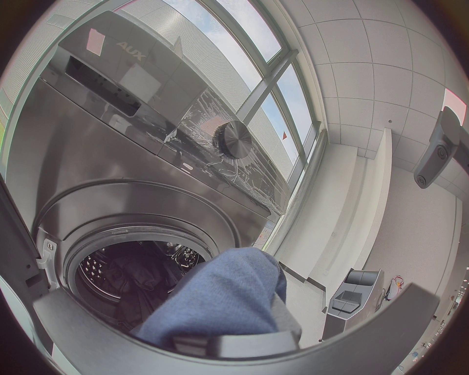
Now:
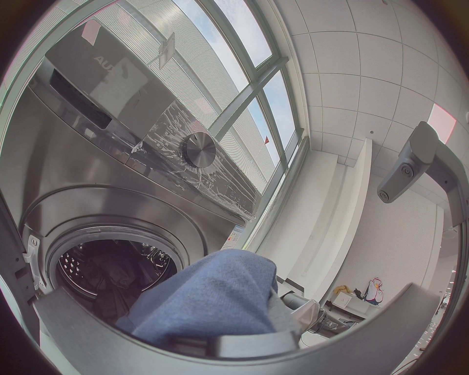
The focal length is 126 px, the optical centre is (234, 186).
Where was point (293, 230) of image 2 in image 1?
[315, 227]
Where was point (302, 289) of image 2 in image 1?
[323, 289]
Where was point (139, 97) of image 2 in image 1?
[170, 82]
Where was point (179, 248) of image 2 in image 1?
[211, 247]
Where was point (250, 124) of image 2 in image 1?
[265, 121]
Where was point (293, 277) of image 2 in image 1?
[315, 276]
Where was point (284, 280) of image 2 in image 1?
[306, 279]
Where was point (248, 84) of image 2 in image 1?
[261, 80]
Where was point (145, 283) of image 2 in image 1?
[171, 285]
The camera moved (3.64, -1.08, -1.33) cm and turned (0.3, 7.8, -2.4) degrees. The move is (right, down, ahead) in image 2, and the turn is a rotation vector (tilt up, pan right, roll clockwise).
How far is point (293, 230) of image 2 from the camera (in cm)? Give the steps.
Match in image 1: (315, 227)
Lens distortion: too large to triangulate
Depth by eye ≈ 213.0 cm
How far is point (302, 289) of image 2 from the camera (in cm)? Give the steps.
Match in image 1: (323, 289)
Lens distortion: too large to triangulate
Depth by eye ≈ 173.6 cm
